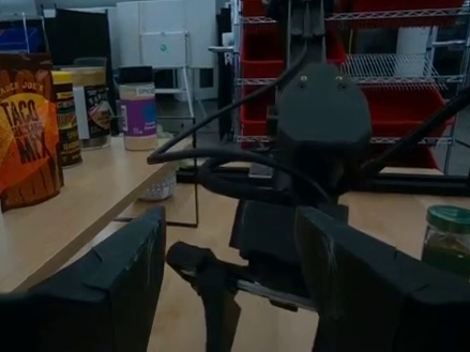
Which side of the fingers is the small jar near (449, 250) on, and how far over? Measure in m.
For the small jar near (449, 250): 0.230 m to the right.
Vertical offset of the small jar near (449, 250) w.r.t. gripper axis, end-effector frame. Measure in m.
0.138 m down in the wrist view.
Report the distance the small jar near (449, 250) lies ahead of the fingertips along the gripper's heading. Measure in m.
0.188 m.
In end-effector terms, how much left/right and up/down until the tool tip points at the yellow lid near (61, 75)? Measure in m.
Correction is 0.163 m to the left and 0.016 m up.
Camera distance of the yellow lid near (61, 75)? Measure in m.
0.378 m.
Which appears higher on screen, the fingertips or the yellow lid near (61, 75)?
The yellow lid near (61, 75) is higher in the shot.
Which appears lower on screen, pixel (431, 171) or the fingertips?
In the image, the fingertips appear lower than pixel (431, 171).
